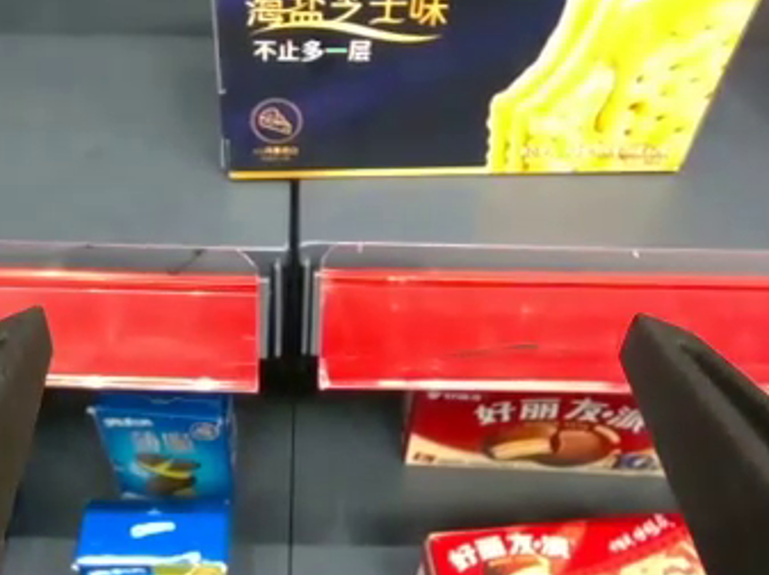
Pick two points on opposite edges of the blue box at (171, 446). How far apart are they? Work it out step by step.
Physical span ≈ 10.3 cm
Opposite edges: (102, 445), (230, 448)
Apparent span = sqrt((230 - 102)^2 + (448 - 445)^2) = 128 px
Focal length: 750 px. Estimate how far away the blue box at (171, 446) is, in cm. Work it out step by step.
Distance from the camera = focal length * physical span / apparent span = 750 * 10.3 / 128 = 60.4 cm
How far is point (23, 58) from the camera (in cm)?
30.7
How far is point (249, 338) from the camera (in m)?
0.257
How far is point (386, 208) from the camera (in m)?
0.258
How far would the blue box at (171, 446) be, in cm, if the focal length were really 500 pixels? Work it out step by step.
Distance from the camera = focal length * physical span / apparent span = 500 * 10.3 / 128 = 40.2 cm
